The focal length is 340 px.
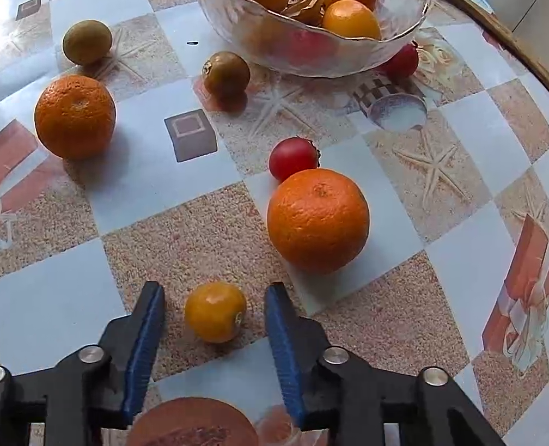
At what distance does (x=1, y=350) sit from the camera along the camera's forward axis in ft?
0.330

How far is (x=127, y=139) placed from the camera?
0.140 metres

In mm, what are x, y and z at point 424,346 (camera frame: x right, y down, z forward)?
(71, 56, 136)

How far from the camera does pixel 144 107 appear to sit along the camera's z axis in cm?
14.6

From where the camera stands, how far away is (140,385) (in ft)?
0.237

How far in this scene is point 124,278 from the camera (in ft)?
0.401

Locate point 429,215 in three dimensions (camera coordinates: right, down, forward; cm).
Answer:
(7.8, -0.3, 15.6)

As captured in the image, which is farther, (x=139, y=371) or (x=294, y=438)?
(x=294, y=438)

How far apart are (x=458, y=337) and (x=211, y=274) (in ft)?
0.402

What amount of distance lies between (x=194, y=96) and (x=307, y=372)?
133 millimetres

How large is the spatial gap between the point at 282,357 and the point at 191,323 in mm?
36

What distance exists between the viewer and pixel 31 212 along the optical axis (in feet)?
0.398

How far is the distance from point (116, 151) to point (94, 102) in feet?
0.092

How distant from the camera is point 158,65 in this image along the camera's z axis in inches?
6.11

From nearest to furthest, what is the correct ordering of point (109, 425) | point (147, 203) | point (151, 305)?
point (109, 425) → point (151, 305) → point (147, 203)

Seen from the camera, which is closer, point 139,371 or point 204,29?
point 139,371

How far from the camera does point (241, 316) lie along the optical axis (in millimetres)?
114

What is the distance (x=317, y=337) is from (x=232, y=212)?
6.7cm

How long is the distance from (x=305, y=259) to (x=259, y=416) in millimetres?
65

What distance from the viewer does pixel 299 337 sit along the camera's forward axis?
91 millimetres

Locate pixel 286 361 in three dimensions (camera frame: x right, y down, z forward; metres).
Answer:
(0.004, 0.037, 0.086)

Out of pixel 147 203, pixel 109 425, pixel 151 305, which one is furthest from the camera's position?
pixel 147 203

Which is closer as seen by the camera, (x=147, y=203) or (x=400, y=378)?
(x=400, y=378)
